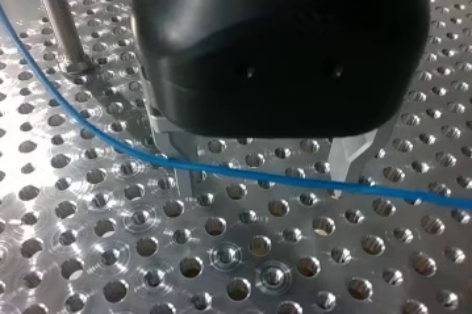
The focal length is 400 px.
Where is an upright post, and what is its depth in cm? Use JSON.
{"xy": [61, 28], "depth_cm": 20.5}
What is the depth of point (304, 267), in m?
0.157
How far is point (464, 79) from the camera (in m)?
0.226
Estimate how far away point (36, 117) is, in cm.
20.5
